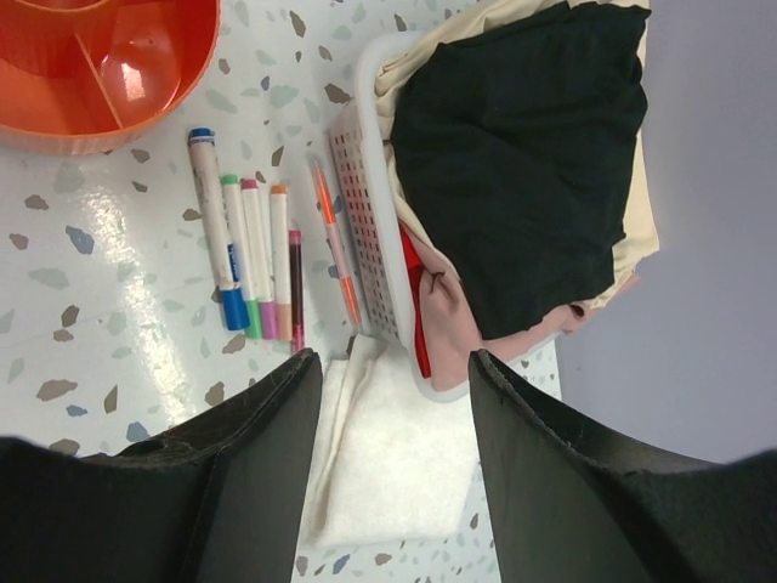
Query: If the gripper visits the blue cap at (236, 312) and then comes home, is the homeward part of the trip rightward as seen from the wrist camera?
Result: yes
Query: To slide the blue cap at (236, 312) away from the centre of the photo, which side of it should you push on, right or left?
Result: right
